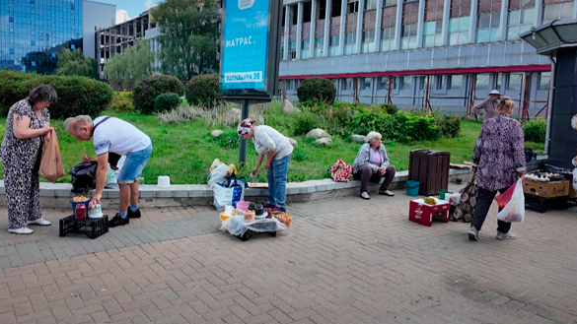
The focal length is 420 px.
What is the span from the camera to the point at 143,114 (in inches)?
712

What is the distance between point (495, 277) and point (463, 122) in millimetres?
21063

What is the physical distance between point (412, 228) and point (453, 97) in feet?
89.4

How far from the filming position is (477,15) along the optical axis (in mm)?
30341

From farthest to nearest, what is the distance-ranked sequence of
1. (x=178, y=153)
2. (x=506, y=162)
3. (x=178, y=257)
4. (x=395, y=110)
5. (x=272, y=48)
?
(x=395, y=110)
(x=178, y=153)
(x=272, y=48)
(x=506, y=162)
(x=178, y=257)

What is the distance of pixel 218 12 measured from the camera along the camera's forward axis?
46.1 meters

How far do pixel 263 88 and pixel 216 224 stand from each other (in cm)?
275

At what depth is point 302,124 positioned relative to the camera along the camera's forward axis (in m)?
13.9

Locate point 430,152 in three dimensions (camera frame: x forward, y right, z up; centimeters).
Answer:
(834, 276, 20)

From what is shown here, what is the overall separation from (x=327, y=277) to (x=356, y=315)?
2.54 feet

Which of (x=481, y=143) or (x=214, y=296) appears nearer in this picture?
(x=214, y=296)

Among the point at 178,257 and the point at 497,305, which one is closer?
the point at 497,305

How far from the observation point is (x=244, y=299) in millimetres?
3716

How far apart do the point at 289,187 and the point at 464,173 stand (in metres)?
4.87

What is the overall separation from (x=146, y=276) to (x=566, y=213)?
705 cm

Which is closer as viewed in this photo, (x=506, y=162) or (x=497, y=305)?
(x=497, y=305)

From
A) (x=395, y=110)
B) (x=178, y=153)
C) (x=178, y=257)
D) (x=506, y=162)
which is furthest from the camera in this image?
(x=395, y=110)

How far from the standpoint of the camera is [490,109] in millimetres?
9221

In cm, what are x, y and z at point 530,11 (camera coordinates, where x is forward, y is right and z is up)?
(2784, 1574, 988)

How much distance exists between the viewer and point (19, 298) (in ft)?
11.4

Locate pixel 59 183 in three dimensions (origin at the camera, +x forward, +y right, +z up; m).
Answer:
(6.36, -3.56, -0.34)

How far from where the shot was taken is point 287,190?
7120mm

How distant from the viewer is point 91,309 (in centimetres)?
338
